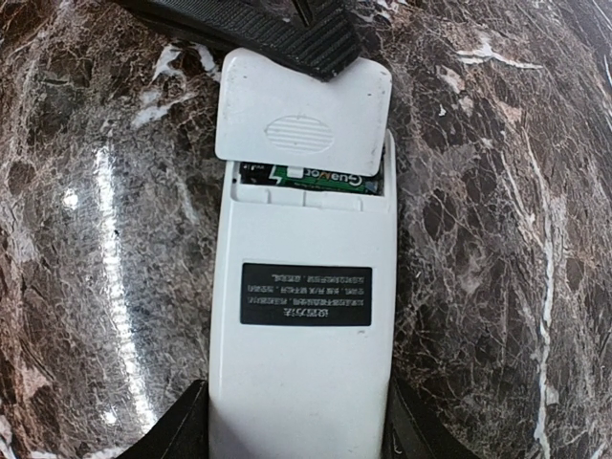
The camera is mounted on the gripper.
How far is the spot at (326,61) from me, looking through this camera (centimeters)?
7.9

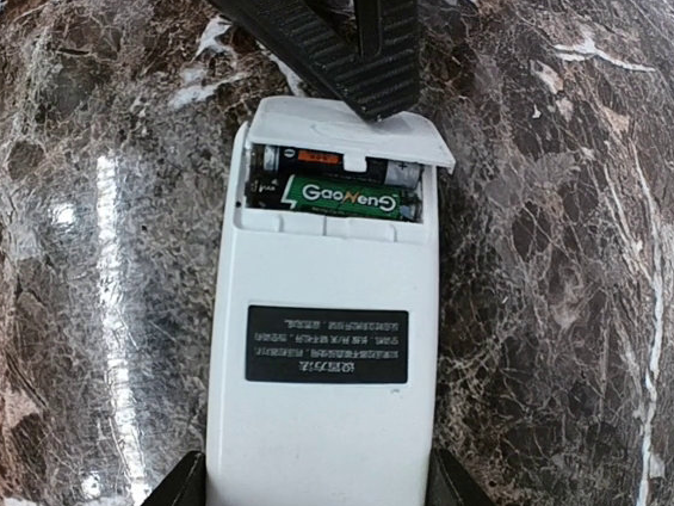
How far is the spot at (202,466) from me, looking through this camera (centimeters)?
8.4

